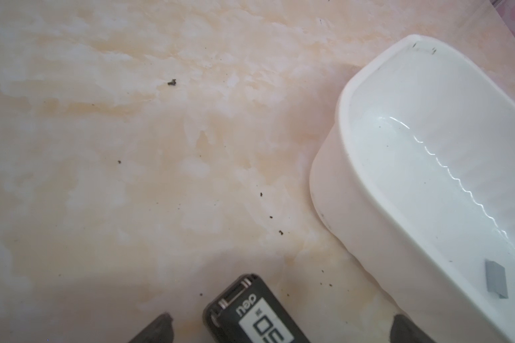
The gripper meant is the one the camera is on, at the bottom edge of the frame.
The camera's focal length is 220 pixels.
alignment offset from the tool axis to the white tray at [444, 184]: Right 15.3 cm; up 0.8 cm
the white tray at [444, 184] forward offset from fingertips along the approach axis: 12.5 cm
